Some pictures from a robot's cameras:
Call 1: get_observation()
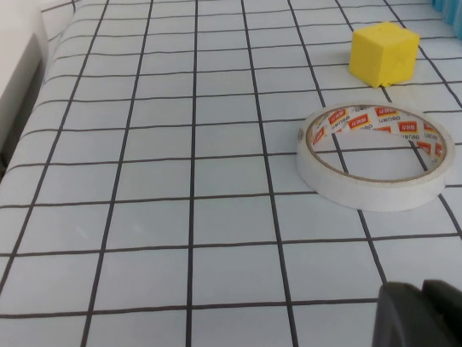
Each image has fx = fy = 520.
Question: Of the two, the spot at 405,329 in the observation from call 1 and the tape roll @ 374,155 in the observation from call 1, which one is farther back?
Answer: the tape roll @ 374,155 in the observation from call 1

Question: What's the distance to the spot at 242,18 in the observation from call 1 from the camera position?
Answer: 55.7 cm

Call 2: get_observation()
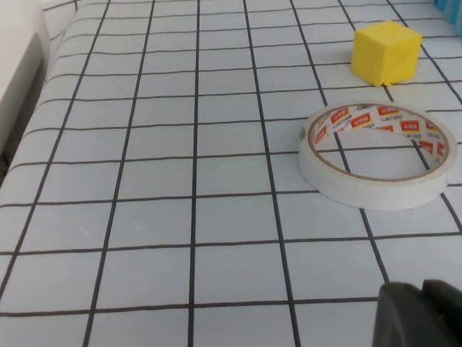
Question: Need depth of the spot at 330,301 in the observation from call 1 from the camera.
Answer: 26.1 cm

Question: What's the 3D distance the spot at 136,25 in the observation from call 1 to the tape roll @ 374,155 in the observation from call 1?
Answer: 31.4 cm

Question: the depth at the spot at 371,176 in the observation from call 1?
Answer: 33.8 cm

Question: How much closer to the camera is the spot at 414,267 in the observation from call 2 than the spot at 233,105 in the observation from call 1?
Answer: 14.1 cm

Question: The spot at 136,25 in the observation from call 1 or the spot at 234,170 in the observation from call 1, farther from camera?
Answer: the spot at 136,25 in the observation from call 1

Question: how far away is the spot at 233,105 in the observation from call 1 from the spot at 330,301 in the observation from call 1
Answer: 20.2 cm

